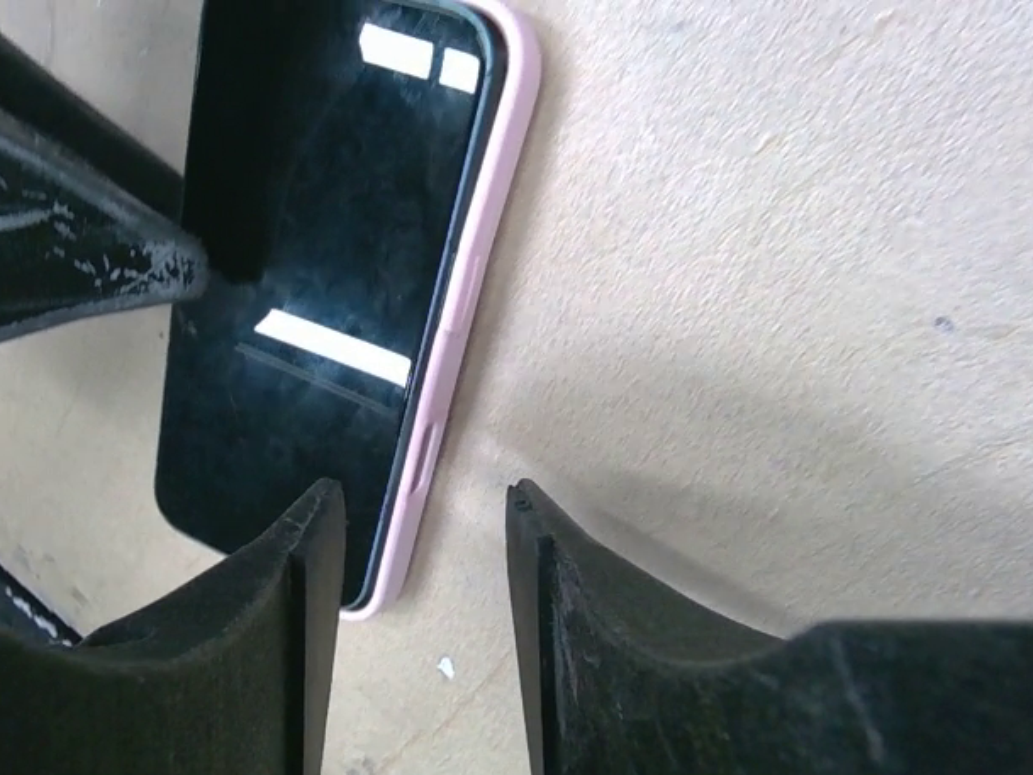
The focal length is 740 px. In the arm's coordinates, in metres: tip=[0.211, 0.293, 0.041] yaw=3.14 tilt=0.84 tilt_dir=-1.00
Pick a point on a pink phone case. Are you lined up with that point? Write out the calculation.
Pink phone case: at (521, 43)
Going straight down, the gripper lands at: (496, 457)
Gap right in the picture ≈ 0.010 m
Gap up in the picture ≈ 0.088 m
Picture right, in the arm's axes = (cos(yaw), sin(yaw)) = (cos(3.14), sin(3.14)) = (-1.000, 0.002)
Picture up, in the arm's axes = (-sin(yaw), cos(yaw)) = (-0.002, -1.000)
Move = gap right × picture right + gap up × picture up = 0.010 × (-1.000, 0.002) + 0.088 × (-0.002, -1.000) = (-0.010, -0.088) m
Target = tip + move = (0.211, 0.293) + (-0.010, -0.088) = (0.201, 0.205) m
Length of the move = √((-0.010)² + (-0.088)²) = 0.089 m
Lined up (within 0.02 m)? 0.089 ≥ 0.02, so no
